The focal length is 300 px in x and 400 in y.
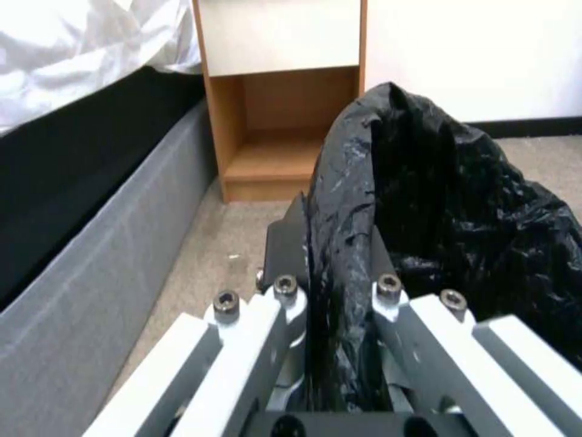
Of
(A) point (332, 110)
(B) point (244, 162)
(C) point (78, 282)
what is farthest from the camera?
(A) point (332, 110)

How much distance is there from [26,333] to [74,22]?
0.982ft

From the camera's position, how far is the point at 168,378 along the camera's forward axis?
0.067 metres

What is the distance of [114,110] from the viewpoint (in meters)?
0.550

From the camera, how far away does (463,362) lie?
0.063 metres

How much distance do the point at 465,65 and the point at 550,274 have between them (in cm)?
95.5

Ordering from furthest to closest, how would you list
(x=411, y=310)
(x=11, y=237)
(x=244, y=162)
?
1. (x=244, y=162)
2. (x=11, y=237)
3. (x=411, y=310)

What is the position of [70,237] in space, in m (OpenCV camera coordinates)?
(-0.343, 0.022, 0.453)

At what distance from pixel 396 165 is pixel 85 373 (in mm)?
491

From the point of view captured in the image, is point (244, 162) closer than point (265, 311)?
No

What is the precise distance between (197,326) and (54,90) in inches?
16.65

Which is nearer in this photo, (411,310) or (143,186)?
(411,310)

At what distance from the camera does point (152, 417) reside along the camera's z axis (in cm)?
6.1

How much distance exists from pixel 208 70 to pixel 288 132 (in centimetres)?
37.5

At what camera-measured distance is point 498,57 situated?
36.89 inches

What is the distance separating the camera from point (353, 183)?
11.8 centimetres

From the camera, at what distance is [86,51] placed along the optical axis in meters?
0.405

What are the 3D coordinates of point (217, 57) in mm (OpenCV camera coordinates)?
(-178, -293, 717)

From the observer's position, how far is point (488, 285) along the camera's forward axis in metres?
0.214

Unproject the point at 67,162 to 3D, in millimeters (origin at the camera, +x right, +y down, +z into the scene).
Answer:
(-341, -63, 446)

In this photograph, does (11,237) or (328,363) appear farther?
(11,237)

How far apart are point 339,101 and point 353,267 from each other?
0.999 m

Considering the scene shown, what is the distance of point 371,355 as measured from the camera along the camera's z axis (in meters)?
0.087
